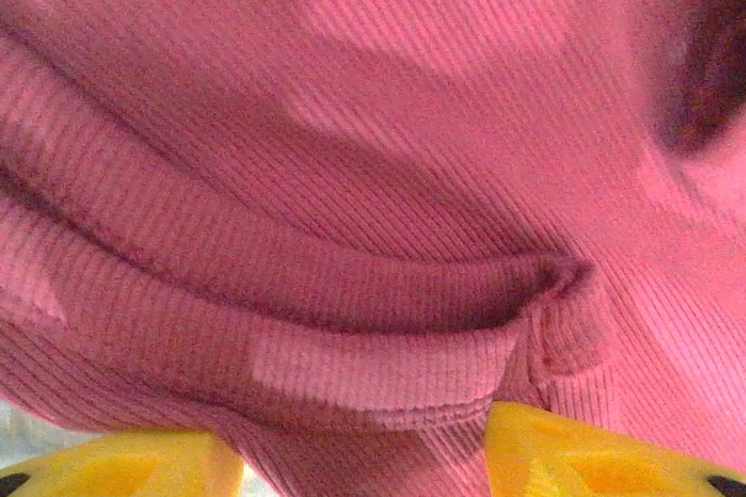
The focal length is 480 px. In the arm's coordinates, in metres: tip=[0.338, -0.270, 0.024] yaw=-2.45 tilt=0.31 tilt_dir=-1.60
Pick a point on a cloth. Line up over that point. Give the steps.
Cloth: at (309, 207)
Spot straight below the gripper: (364, 429)
Error right in the image ≈ -0.008 m
Error up in the image ≈ 0.043 m
Image right, in the arm's axes = (cos(yaw), sin(yaw)) = (cos(-2.45), sin(-2.45)) = (-0.770, -0.638)
Image up, in the arm's axes = (-sin(yaw), cos(yaw)) = (0.638, -0.770)
Move = error right × image right + error up × image up = -0.008 × (-0.770, -0.638) + 0.043 × (0.638, -0.770) = (0.034, -0.028) m
New position = tip + move = (0.338, -0.270) + (0.034, -0.028) = (0.372, -0.298) m
Length of the move = √(0.034² + (-0.028)²) = 0.044 m
Lined up already (within 0.02 m)? 0.044 ≥ 0.02, so no
